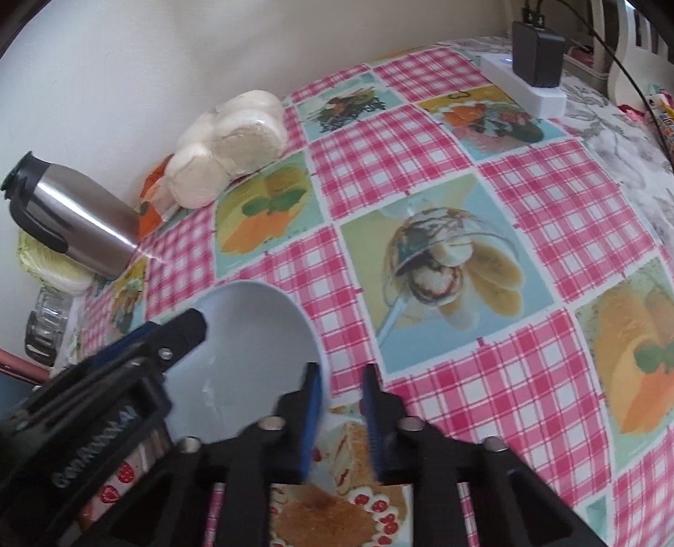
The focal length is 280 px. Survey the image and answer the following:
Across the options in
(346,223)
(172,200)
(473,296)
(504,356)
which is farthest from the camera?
(172,200)

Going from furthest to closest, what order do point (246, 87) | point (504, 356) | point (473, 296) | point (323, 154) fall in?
point (246, 87) → point (323, 154) → point (473, 296) → point (504, 356)

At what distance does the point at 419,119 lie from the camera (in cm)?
23.2

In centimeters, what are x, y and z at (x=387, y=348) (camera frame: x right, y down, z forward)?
(3.0, 4.4, 15.7)

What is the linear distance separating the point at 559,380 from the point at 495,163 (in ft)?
0.539

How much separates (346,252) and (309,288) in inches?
1.43

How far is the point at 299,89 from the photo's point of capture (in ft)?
1.196

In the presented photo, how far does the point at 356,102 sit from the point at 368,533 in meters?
0.401

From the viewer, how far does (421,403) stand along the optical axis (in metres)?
0.136

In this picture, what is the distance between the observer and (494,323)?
13.9 centimetres

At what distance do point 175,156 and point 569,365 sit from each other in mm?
386

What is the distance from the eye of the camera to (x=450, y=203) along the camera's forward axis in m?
0.182

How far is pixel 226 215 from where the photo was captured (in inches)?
10.63

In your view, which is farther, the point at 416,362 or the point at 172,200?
the point at 172,200

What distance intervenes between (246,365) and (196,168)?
0.709 ft

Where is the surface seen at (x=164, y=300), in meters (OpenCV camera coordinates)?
(-0.187, 0.025, 0.258)

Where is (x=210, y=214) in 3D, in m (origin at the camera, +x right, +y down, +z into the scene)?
(-0.141, -0.069, 0.284)

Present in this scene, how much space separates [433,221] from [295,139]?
200 mm

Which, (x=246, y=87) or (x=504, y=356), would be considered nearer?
(x=504, y=356)

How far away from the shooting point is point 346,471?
0.434ft

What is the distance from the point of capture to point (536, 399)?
0.364 ft

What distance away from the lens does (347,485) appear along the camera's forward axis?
0.128m

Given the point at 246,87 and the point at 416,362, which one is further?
the point at 246,87
